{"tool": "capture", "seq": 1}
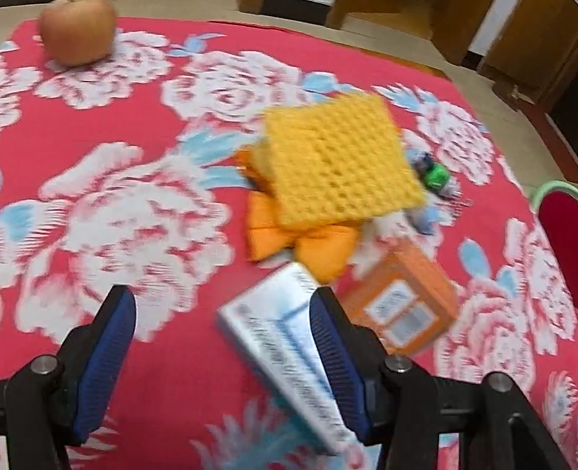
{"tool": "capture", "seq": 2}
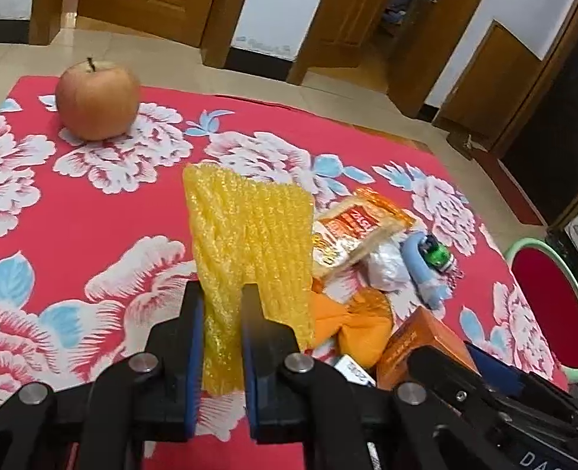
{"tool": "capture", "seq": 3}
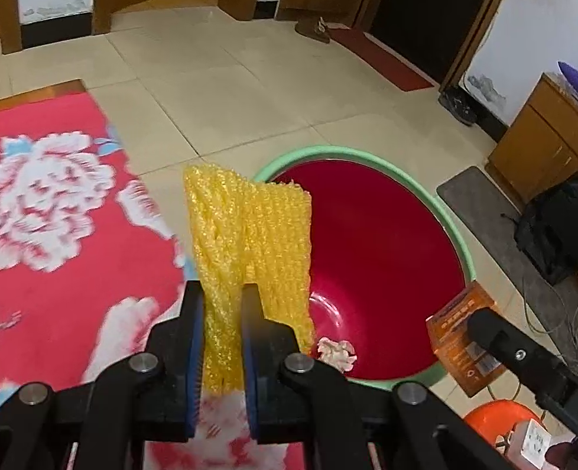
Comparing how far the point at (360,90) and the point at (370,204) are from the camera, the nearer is the point at (370,204).
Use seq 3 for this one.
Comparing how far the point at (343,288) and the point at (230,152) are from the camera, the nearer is the point at (343,288).
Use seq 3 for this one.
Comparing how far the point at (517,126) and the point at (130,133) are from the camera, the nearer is the point at (130,133).
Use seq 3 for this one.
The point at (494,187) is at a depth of 1589 mm.
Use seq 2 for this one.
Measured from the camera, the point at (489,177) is 2208 mm away.
